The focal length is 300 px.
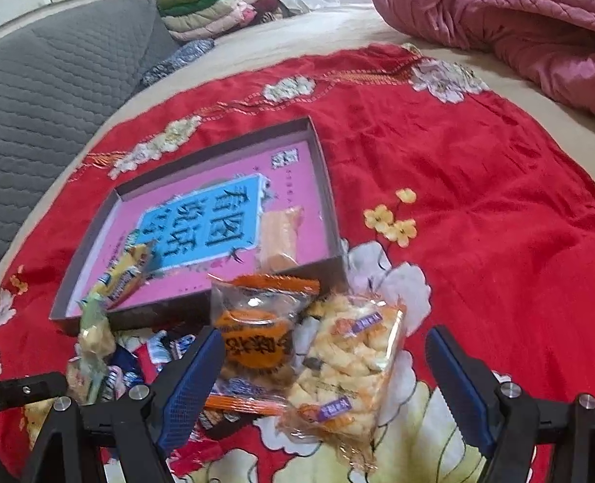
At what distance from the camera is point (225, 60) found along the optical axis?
0.869m

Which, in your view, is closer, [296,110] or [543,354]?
[543,354]

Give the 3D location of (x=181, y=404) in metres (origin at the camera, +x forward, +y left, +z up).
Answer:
(0.075, 0.036, -0.048)

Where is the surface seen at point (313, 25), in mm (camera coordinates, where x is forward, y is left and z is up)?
(984, -41, 883)

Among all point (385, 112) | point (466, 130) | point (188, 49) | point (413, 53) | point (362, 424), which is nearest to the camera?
point (362, 424)

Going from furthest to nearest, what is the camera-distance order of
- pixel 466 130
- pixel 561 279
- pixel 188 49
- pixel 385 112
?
pixel 188 49
pixel 385 112
pixel 466 130
pixel 561 279

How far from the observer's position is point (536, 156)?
0.230m

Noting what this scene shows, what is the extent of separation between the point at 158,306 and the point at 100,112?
107.3cm

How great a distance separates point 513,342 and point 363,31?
95.5 cm

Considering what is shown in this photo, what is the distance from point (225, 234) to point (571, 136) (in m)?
0.451

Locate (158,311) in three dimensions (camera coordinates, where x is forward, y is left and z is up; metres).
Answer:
(0.204, 0.106, -0.051)

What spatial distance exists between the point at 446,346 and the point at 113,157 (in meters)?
0.666

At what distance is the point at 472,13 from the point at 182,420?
2.476ft

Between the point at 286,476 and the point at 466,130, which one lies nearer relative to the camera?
the point at 286,476

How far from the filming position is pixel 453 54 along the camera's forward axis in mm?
501

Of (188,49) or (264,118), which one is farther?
(188,49)

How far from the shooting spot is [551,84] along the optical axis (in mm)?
312

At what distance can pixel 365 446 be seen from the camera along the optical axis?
124mm

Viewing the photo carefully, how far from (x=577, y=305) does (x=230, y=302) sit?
23.1 cm

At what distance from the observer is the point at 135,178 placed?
0.374 meters

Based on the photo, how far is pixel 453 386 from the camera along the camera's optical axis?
3.11 inches

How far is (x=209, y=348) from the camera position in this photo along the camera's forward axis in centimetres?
10.1

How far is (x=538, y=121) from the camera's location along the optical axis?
0.291 meters
